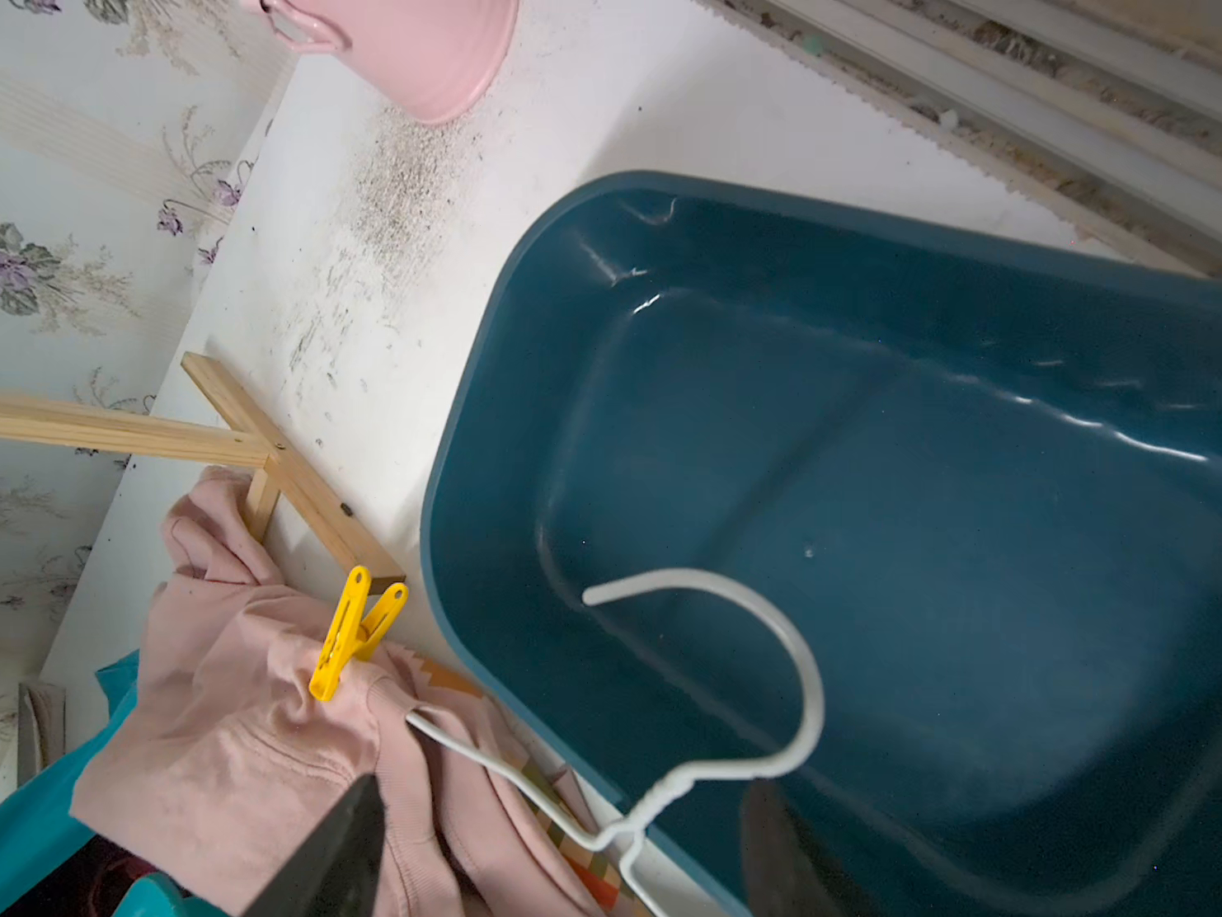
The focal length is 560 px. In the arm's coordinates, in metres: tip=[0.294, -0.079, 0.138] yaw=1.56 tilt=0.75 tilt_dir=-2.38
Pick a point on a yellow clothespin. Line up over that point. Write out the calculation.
Yellow clothespin: at (356, 630)
Where the gripper would land: (755, 655)
Error right in the image ≈ -0.157 m
Error up in the image ≈ 0.000 m
Image right, in the arm's axes = (cos(yaw), sin(yaw)) = (cos(1.56), sin(1.56)) = (0.011, 1.000)
Image up, in the arm's axes = (-sin(yaw), cos(yaw)) = (-1.000, 0.011)
Move = error right · image right + error up · image up = -0.157 · (0.011, 1.000) + 0.000 · (-1.000, 0.011) = (-0.002, -0.157) m
Goal = tip + move = (0.294, -0.079) + (-0.002, -0.157) = (0.292, -0.236) m
Length of the move = √((-0.002)² + (-0.157)²) = 0.157 m
Already lined up (within 0.02 m)? 0.157 ≥ 0.02, so no
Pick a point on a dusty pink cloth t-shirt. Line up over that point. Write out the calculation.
Dusty pink cloth t-shirt: at (230, 760)
Where the gripper would land: (755, 655)
Error right in the image ≈ -0.196 m
Error up in the image ≈ -0.051 m
Image right, in the arm's axes = (cos(yaw), sin(yaw)) = (cos(1.56), sin(1.56)) = (0.011, 1.000)
Image up, in the arm's axes = (-sin(yaw), cos(yaw)) = (-1.000, 0.011)
Move = error right · image right + error up · image up = -0.196 · (0.011, 1.000) + (-0.051) · (-1.000, 0.011) = (0.049, -0.197) m
Goal = tip + move = (0.294, -0.079) + (0.049, -0.197) = (0.343, -0.276) m
Length of the move = √(0.049² + (-0.197)²) = 0.203 m
Already lined up (within 0.02 m)? 0.203 ≥ 0.02, so no
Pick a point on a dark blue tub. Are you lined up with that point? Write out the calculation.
Dark blue tub: at (1005, 451)
Where the gripper would land: (755, 655)
Error right in the image ≈ 0.073 m
Error up in the image ≈ 0.067 m
Image right, in the arm's axes = (cos(yaw), sin(yaw)) = (cos(1.56), sin(1.56)) = (0.011, 1.000)
Image up, in the arm's axes = (-sin(yaw), cos(yaw)) = (-1.000, 0.011)
Move = error right · image right + error up · image up = 0.073 · (0.011, 1.000) + 0.067 · (-1.000, 0.011) = (-0.066, 0.074) m
Goal = tip + move = (0.294, -0.079) + (-0.066, 0.074) = (0.228, -0.005) m
Length of the move = √((-0.066)² + 0.074²) = 0.099 m
Lined up (within 0.02 m)? 0.099 ≥ 0.02, so no
